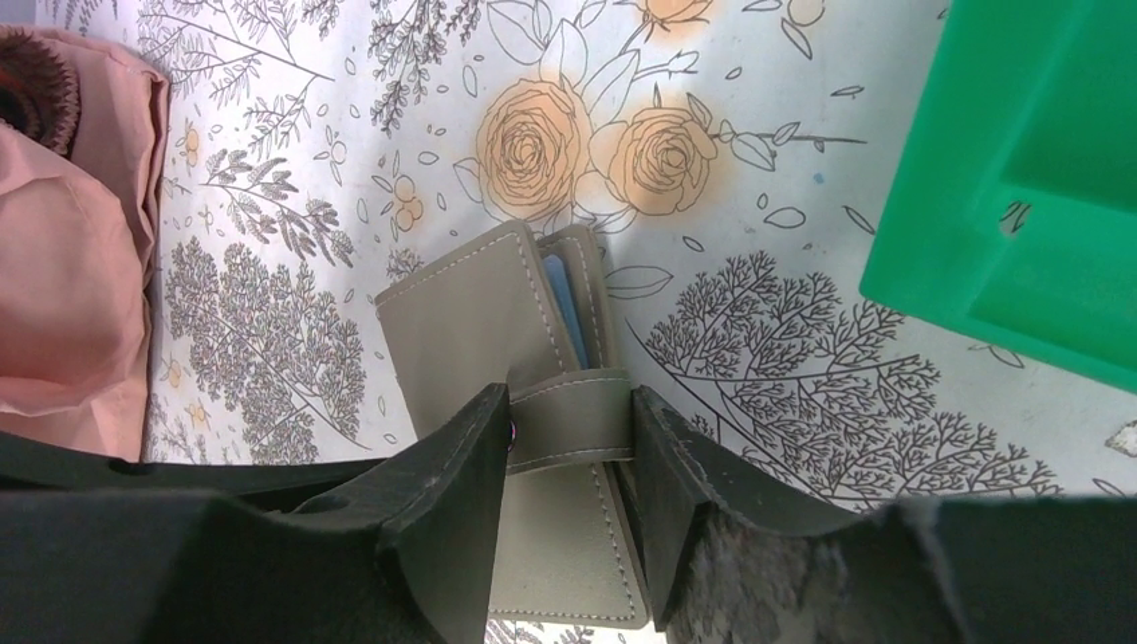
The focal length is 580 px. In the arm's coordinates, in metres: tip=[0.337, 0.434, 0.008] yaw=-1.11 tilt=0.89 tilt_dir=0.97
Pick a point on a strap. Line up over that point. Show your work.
Strap: at (570, 412)
Spot straight below the gripper: (571, 400)
Offset right in the image ≈ 0.007 m
Offset up in the image ≈ 0.000 m
Image right, in the arm's axes = (cos(yaw), sin(yaw)) = (cos(-1.11), sin(-1.11)) = (0.445, -0.896)
Image up, in the arm's axes = (-sin(yaw), cos(yaw)) = (0.896, 0.445)
Move = offset right * image right + offset up * image up = 0.007 * (0.445, -0.896) + 0.000 * (0.896, 0.445) = (0.003, -0.006) m
New position = tip + move = (0.337, 0.434) + (0.003, -0.006) = (0.340, 0.428) m
Length of the move = sqrt(0.003^2 + (-0.006)^2) = 0.007 m
Lined up before moving (within 0.02 m)? 0.007 < 0.02, so yes
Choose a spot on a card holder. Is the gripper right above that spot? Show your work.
Card holder: at (475, 332)
Spot straight below the gripper: (571, 400)
Offset right in the image ≈ -0.028 m
Offset up in the image ≈ 0.016 m
Image right, in the arm's axes = (cos(yaw), sin(yaw)) = (cos(-1.11), sin(-1.11)) = (0.445, -0.896)
Image up, in the arm's axes = (-sin(yaw), cos(yaw)) = (0.896, 0.445)
Move = offset right * image right + offset up * image up = -0.028 * (0.445, -0.896) + 0.016 * (0.896, 0.445) = (0.002, 0.032) m
New position = tip + move = (0.337, 0.434) + (0.002, 0.032) = (0.339, 0.466) m
Length of the move = sqrt(0.002^2 + 0.032^2) = 0.032 m
Lined up (within 0.02 m)? 0.032 >= 0.02, so no
